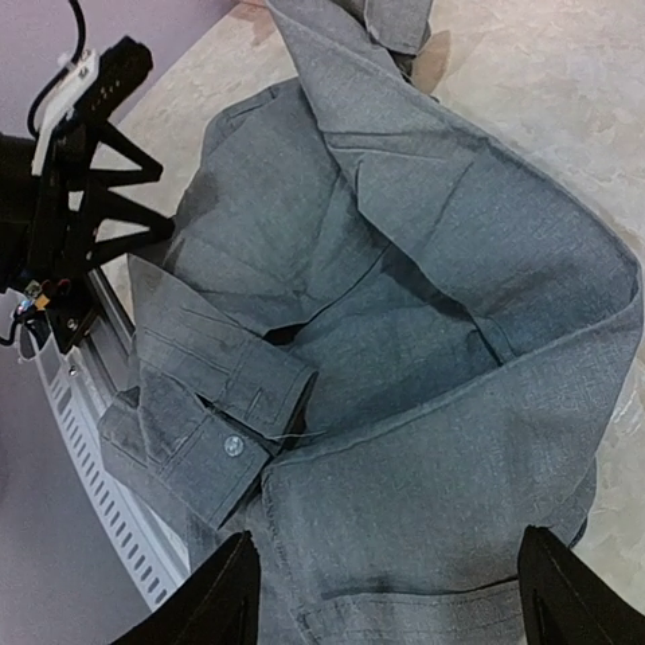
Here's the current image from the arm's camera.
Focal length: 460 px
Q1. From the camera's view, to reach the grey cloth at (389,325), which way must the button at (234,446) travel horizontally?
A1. right

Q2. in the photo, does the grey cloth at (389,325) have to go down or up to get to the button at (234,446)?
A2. down

